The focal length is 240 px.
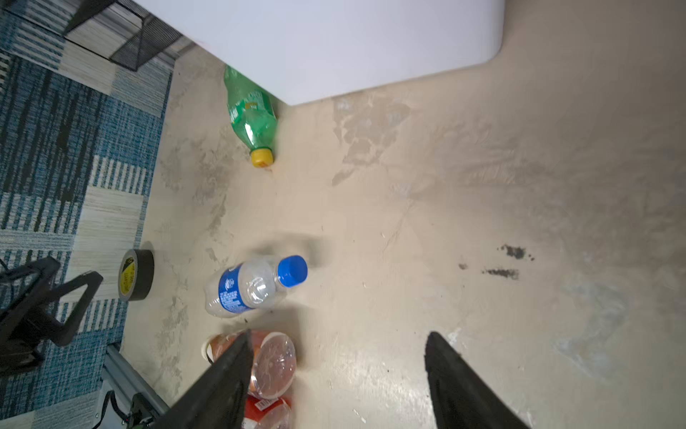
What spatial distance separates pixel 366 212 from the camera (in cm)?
26.4

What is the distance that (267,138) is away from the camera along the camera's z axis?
1.158 ft

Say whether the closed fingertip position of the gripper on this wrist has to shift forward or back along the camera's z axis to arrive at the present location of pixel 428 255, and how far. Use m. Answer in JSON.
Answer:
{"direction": "forward", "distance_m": 0.129}

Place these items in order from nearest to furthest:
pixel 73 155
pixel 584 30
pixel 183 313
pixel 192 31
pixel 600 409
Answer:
pixel 600 409 < pixel 584 30 < pixel 192 31 < pixel 183 313 < pixel 73 155

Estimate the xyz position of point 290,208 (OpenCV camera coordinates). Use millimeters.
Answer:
(-66, -5, 329)

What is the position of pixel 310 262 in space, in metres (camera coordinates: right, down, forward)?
(-0.035, 0.058, 0.296)

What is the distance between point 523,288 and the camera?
18.3cm

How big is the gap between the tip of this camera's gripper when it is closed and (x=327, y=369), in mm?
201

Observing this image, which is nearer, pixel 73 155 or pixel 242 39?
pixel 242 39

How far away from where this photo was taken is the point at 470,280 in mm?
202

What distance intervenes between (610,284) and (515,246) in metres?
0.054

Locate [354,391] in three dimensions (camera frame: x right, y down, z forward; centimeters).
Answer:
(1.6, 16.8, 24.2)

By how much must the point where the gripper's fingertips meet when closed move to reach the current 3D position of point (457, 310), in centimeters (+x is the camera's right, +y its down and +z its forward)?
(10.1, 2.8, 11.0)

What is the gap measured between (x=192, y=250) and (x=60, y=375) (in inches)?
18.21

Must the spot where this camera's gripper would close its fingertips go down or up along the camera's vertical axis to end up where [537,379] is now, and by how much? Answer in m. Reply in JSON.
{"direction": "down", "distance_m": 0.061}

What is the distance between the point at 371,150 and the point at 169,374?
50.7 centimetres

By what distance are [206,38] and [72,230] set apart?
0.605m

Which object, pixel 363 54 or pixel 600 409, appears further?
pixel 363 54

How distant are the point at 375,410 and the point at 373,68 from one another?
0.313 m

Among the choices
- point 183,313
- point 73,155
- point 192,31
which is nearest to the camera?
point 192,31

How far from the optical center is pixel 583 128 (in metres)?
0.178

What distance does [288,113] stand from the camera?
361 mm

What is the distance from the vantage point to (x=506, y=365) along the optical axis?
0.181m

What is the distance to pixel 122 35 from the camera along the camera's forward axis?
590 mm

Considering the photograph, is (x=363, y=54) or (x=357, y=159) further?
(x=357, y=159)

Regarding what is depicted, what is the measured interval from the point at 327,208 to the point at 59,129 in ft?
2.158

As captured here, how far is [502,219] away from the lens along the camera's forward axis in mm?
196
